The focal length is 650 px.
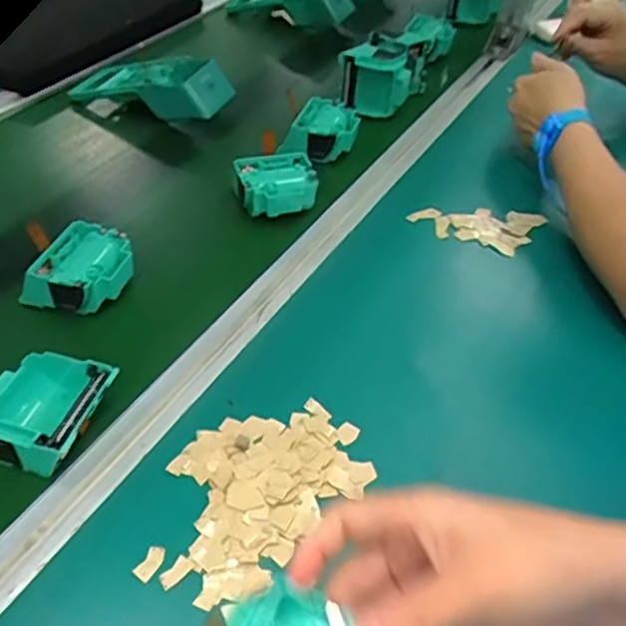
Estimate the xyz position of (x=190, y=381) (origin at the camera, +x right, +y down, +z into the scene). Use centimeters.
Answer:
(-9.1, 5.1, 48.6)

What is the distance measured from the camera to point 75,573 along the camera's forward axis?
15.13 inches

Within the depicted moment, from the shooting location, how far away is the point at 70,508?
0.413 m

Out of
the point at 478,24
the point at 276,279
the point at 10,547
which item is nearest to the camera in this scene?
the point at 10,547

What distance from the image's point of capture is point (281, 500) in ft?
1.377

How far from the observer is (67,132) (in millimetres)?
760

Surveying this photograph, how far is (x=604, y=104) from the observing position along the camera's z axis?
809 mm

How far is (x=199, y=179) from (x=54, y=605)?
17.42 inches

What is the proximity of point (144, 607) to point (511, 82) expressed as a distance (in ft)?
1.991

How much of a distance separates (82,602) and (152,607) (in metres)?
0.040

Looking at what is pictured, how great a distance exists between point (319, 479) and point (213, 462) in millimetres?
72

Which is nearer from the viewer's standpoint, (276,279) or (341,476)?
(341,476)

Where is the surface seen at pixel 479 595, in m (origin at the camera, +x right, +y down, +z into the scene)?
(0.069, 0.116, 0.267)

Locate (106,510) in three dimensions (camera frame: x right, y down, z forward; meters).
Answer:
(-0.131, 0.125, 0.412)

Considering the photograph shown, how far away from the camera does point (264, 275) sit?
1.938 ft

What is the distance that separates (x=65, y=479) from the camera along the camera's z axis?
43.0cm

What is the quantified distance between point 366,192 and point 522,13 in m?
0.383

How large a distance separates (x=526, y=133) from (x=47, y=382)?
0.530 meters

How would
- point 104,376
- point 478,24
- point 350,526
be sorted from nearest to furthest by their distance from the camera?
point 350,526 < point 104,376 < point 478,24

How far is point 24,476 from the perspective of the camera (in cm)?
43.0

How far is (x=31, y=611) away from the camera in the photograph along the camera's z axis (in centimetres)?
36.7

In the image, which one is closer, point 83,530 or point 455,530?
point 455,530

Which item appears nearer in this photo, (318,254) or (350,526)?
(350,526)
